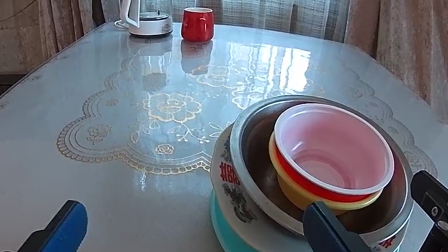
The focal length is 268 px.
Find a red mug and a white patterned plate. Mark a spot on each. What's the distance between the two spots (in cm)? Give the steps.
Red mug: at (196, 24), depth ≈ 67.2 cm
White patterned plate: at (231, 181), depth ≈ 20.0 cm
Gap across the image ≈ 31.0 cm
Depth gap = 67.2 - 20.0 = 47.2 cm
Distance = √(gap across the image² + depth gap²) = √(31.0² + 47.2²) = 56.5 cm
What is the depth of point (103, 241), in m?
0.208
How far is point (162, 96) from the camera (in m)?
0.431
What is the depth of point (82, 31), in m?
1.171
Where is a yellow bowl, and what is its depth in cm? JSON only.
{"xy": [288, 181], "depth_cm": 18.9}
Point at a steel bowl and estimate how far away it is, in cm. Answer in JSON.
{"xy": [257, 142], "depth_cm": 23.2}
